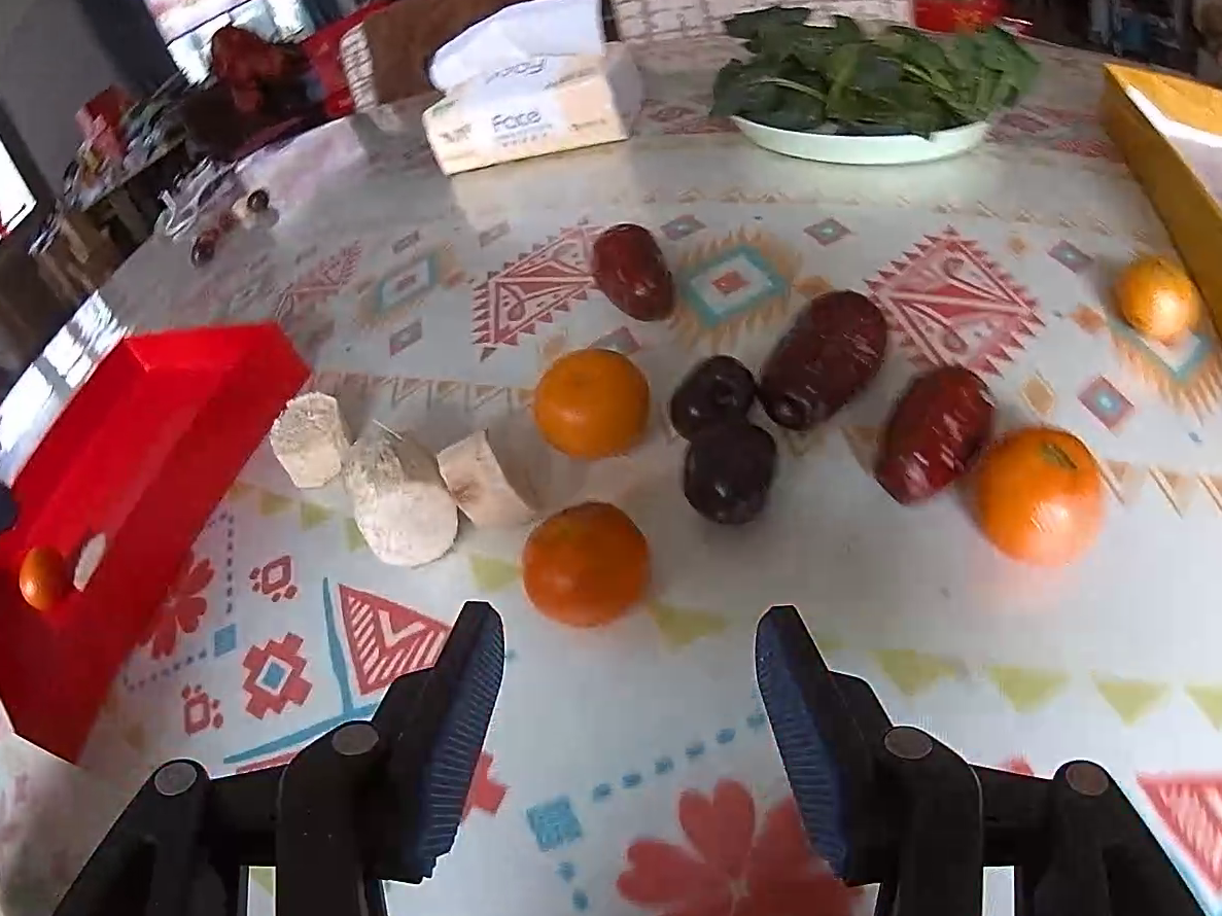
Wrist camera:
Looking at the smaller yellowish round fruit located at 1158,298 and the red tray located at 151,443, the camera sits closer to the smaller yellowish round fruit.
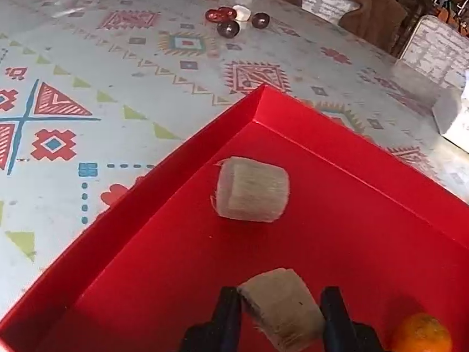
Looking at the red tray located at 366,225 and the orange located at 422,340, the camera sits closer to the orange.
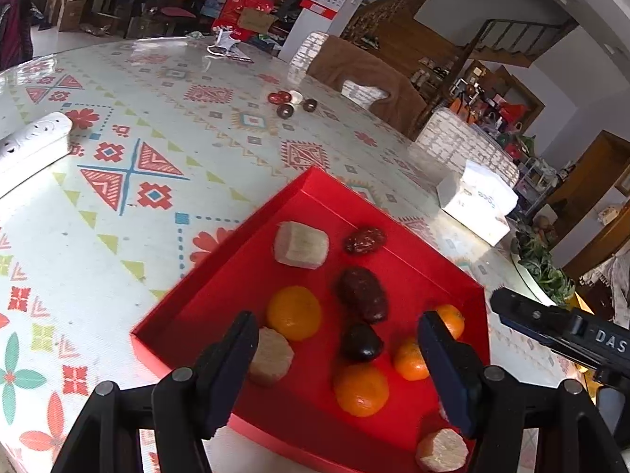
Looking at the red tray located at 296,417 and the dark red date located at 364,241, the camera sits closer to the red tray.
